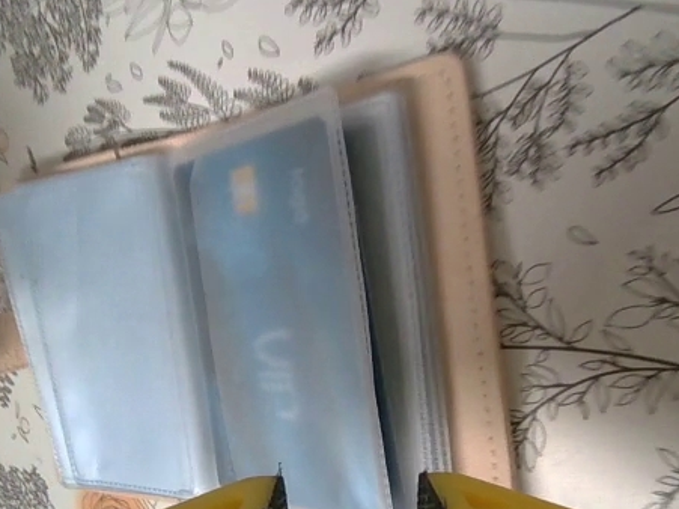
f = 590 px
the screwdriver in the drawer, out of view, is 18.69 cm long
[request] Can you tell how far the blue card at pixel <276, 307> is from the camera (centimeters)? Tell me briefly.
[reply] Estimated at 14.0 centimeters.
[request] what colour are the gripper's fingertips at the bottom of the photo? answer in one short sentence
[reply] they're yellow with black edges.
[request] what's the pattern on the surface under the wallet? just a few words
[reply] leafy branches and plants
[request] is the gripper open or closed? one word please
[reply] open
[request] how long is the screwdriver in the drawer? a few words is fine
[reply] 18.69 cm long
